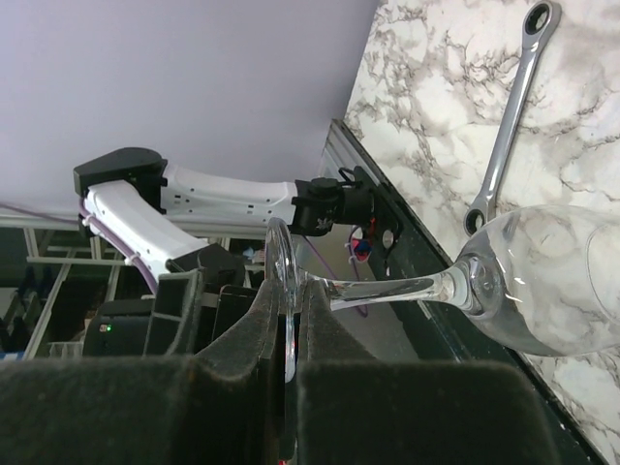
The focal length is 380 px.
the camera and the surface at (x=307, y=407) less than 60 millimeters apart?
yep

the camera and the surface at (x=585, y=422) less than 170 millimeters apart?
nope

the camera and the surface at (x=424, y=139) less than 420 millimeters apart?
nope

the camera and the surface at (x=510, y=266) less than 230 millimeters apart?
yep

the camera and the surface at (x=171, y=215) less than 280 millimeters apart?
nope

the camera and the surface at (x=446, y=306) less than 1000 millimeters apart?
yep

